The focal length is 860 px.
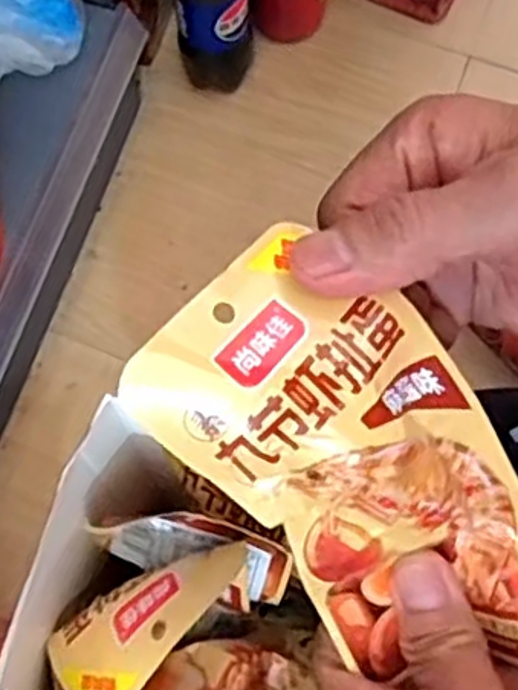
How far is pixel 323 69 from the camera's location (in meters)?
1.022

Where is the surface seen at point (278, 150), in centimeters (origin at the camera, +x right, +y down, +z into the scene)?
(2.3, -23.0, 99.5)

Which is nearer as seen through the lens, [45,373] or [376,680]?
[376,680]

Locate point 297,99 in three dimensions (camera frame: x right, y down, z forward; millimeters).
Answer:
(46, -295, 1010)

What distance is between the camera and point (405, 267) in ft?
0.714

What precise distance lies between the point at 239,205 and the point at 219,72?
0.154m

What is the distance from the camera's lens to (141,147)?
39.02 inches

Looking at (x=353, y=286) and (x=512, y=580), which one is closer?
(x=353, y=286)

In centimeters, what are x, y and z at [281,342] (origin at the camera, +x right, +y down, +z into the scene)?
(0.6, -0.1, 21.7)

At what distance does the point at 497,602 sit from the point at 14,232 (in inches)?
25.62

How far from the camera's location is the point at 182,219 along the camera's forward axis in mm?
975

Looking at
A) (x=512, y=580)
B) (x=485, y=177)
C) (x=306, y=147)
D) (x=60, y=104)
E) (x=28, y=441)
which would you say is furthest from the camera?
(x=306, y=147)

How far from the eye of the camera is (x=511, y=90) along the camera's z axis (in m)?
1.025

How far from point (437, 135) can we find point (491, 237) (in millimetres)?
37

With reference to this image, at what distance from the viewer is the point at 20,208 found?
2.660 feet

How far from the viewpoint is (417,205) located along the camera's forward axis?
0.215 metres

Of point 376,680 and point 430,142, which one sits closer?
point 430,142

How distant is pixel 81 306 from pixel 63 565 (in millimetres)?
661

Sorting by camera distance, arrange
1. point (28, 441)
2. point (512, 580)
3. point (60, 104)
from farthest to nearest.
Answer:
point (28, 441), point (60, 104), point (512, 580)

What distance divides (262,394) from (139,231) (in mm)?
779

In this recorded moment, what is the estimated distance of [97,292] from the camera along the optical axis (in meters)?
0.945

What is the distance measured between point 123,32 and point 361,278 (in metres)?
0.711

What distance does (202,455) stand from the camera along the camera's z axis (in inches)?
8.57
